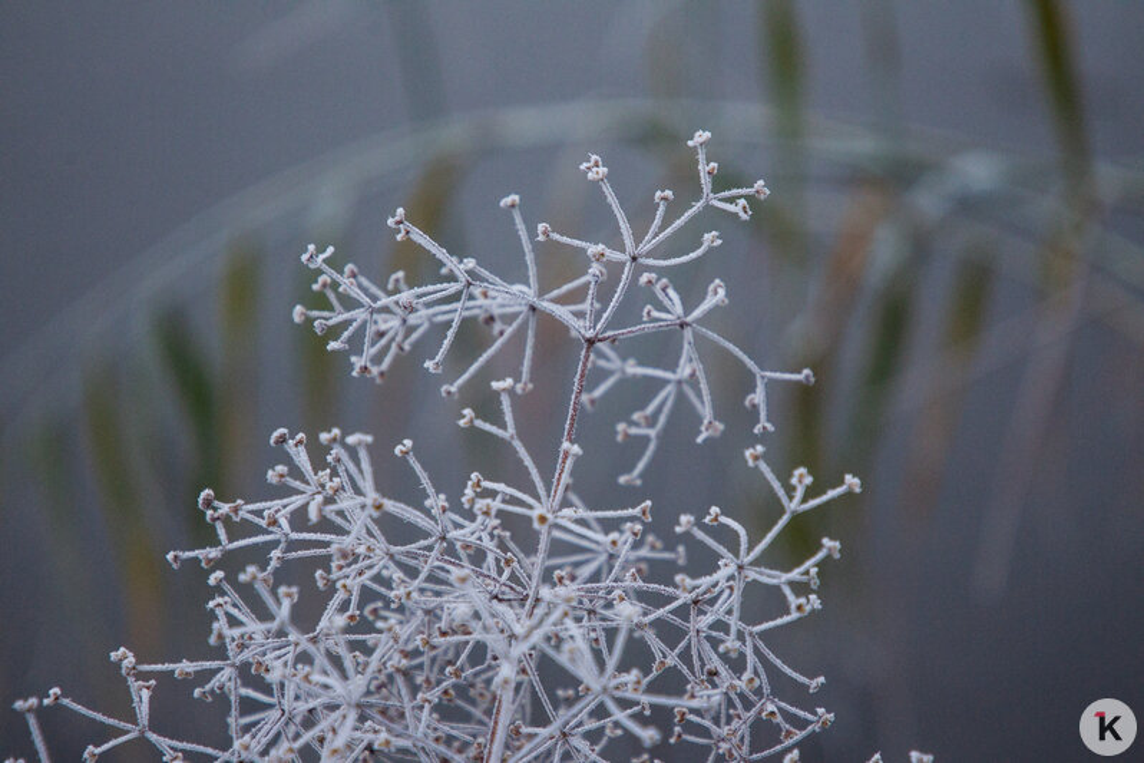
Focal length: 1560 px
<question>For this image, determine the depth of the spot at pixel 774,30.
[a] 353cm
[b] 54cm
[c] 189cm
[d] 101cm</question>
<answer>b</answer>
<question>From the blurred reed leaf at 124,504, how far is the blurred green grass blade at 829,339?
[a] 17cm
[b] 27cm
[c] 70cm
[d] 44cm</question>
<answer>b</answer>
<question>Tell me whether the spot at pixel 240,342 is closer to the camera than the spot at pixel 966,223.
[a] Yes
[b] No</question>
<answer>a</answer>
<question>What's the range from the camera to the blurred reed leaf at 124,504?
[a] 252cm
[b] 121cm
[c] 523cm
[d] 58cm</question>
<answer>d</answer>
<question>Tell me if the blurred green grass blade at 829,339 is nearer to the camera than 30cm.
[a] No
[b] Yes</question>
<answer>a</answer>
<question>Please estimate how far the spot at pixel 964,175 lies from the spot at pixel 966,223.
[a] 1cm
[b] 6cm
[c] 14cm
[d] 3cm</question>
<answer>b</answer>
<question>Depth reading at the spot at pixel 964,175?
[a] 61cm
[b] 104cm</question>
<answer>a</answer>
